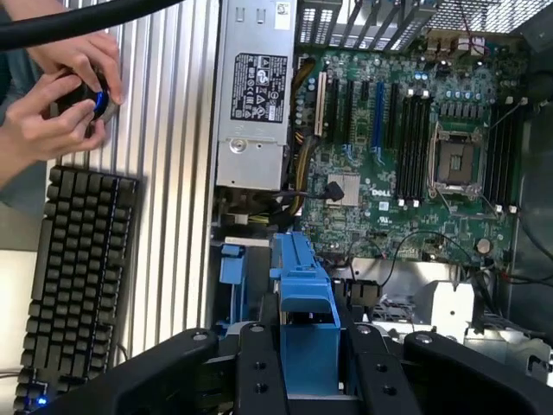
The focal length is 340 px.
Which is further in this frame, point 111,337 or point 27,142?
point 111,337

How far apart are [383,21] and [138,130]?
359 millimetres

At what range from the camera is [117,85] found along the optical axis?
18.84 inches

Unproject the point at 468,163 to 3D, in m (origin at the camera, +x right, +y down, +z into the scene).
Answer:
(0.271, -0.067, 0.475)

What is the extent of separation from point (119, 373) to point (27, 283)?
65.3cm

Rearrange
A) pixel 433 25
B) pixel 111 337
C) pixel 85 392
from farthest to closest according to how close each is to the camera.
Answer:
1. pixel 111 337
2. pixel 433 25
3. pixel 85 392

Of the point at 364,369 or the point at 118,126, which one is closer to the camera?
the point at 364,369

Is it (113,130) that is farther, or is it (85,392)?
(113,130)

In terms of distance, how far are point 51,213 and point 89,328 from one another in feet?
0.555

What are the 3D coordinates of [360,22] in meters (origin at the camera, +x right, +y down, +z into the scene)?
(0.100, -0.223, 0.398)

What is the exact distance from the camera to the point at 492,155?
47.5cm

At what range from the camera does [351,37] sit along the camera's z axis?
43.8 cm

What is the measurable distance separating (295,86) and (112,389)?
406 mm

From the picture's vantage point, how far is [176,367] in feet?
0.293

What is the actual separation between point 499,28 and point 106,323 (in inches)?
25.68

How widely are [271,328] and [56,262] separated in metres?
0.476

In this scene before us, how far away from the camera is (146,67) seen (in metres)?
0.498

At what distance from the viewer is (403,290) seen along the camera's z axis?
1.628 ft

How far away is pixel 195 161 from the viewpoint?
501mm

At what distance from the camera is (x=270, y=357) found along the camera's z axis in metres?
0.091

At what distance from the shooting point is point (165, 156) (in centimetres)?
50.1

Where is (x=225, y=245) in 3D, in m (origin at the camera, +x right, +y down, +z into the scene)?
(-0.051, 0.035, 0.347)

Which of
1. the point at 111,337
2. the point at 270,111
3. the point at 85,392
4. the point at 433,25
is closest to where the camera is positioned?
the point at 85,392
